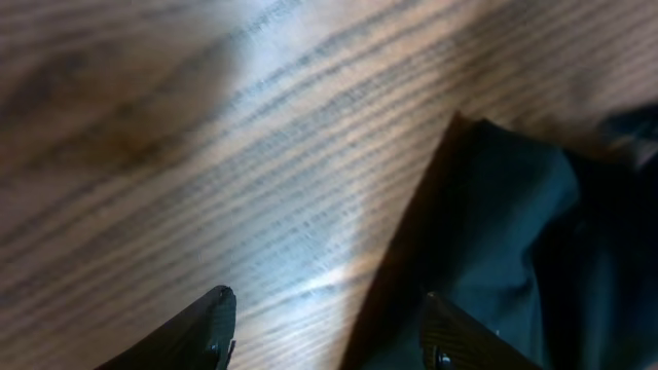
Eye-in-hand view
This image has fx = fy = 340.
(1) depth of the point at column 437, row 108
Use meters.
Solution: About 0.151 m.
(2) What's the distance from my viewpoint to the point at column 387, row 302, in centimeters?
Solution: About 18.5 cm.
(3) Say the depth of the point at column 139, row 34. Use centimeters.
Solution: About 10.4 cm.
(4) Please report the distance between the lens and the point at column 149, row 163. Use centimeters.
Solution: About 11.8 cm.
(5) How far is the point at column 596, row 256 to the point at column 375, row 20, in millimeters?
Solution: About 149 mm.
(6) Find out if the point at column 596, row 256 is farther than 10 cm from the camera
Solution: Yes.
